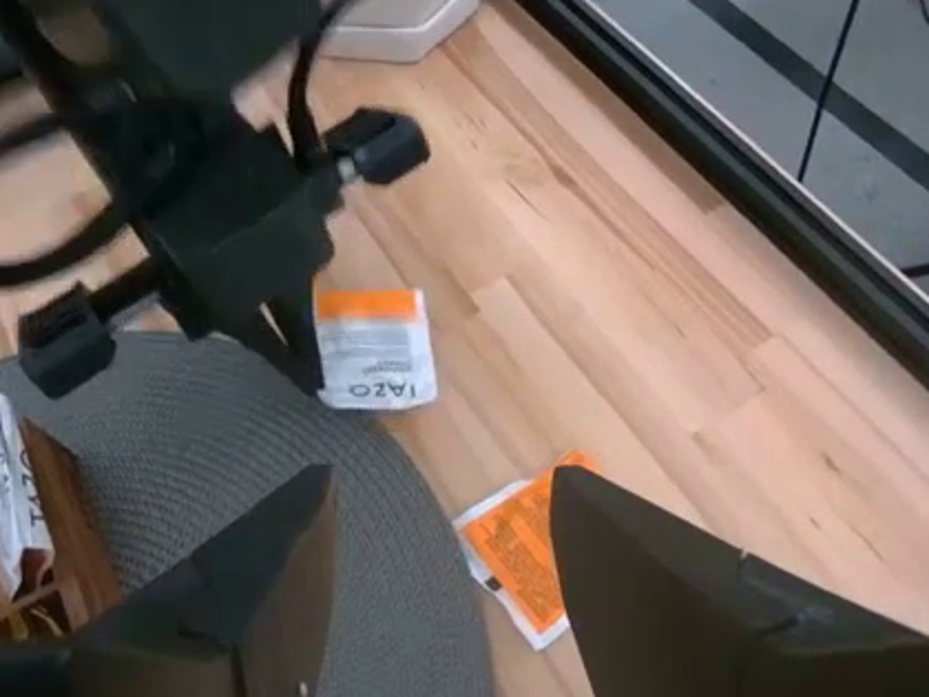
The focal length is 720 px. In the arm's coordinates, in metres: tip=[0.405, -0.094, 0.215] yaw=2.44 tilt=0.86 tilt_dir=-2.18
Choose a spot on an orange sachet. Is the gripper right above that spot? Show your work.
Orange sachet: at (525, 552)
Where the gripper would land: (466, 666)
Offset right in the picture ≈ 0.029 m
Offset up in the picture ≈ 0.048 m
Picture right, in the arm's axes = (cos(yaw), sin(yaw)) = (cos(2.44), sin(2.44)) = (-0.764, 0.645)
Picture up, in the arm's axes = (-sin(yaw), cos(yaw)) = (-0.645, -0.764)
Move = offset right × picture right + offset up × picture up = 0.029 × (-0.764, 0.645) + 0.048 × (-0.645, -0.764) = (-0.053, -0.018) m
New position = tip + move = (0.405, -0.094) + (-0.053, -0.018) = (0.352, -0.112) m
Length of the move = √((-0.053)² + (-0.018)²) = 0.056 m
Lined up (within 0.02 m)? 0.056 ≥ 0.02, so no
